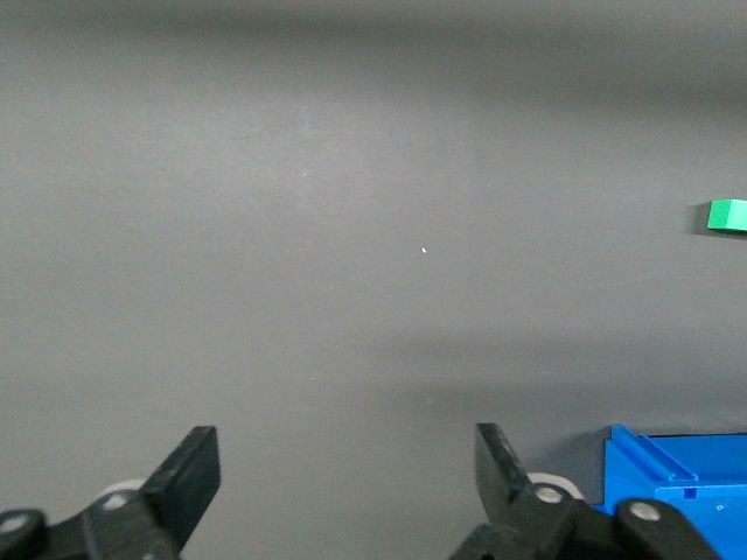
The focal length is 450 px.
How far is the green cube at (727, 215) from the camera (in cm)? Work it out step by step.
True size ≈ 3.7 cm
Edge pixels: (727, 200), (727, 230)
Apparent size = 230 - 200 = 30 px
Depth = focal length · true size / apparent size = 450 · 3.7 / 30 = 55.5 cm
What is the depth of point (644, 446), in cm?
55.2
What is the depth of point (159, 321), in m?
0.603
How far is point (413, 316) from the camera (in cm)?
59.4
